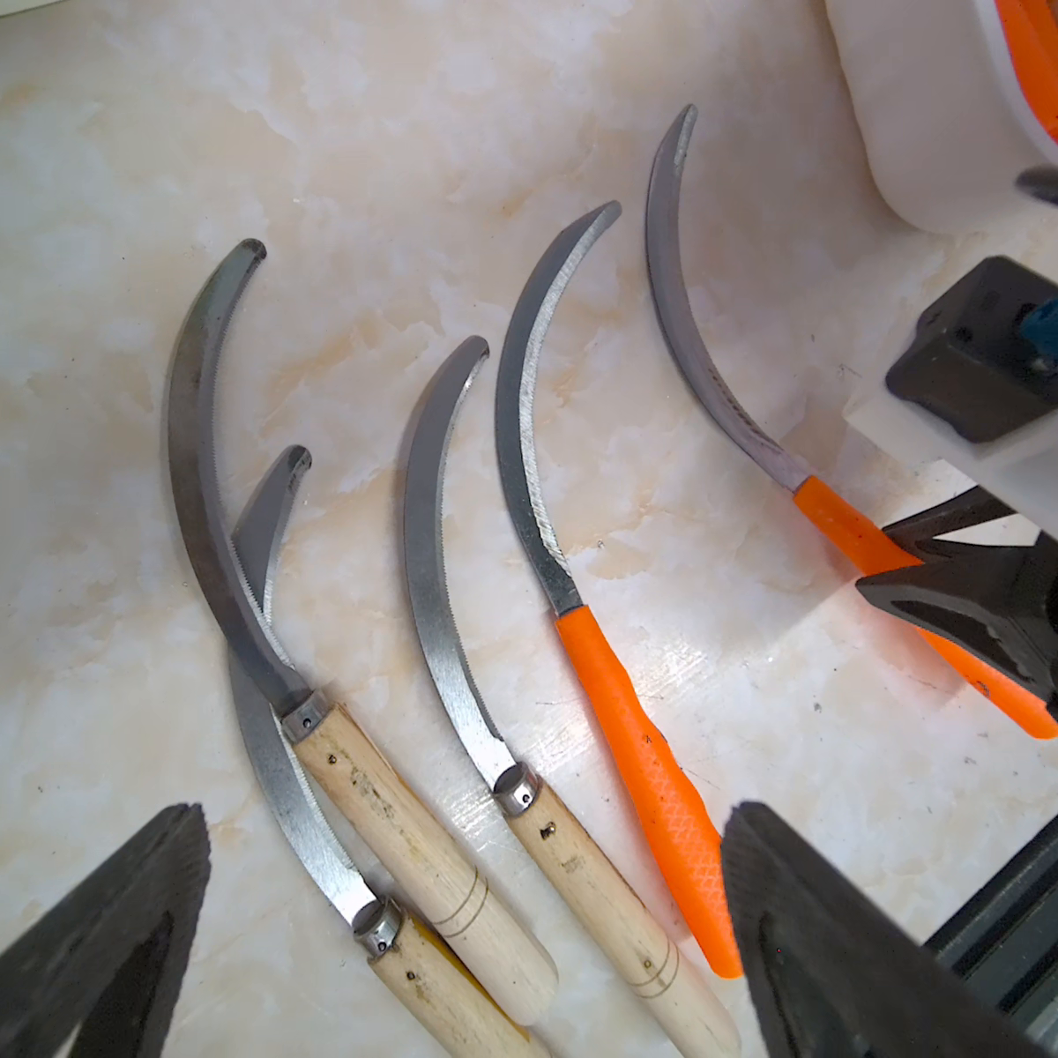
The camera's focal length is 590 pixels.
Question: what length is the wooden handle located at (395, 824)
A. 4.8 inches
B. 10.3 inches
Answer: A

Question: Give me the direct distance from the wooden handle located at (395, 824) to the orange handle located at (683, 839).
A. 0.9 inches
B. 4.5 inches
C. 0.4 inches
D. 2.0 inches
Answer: B

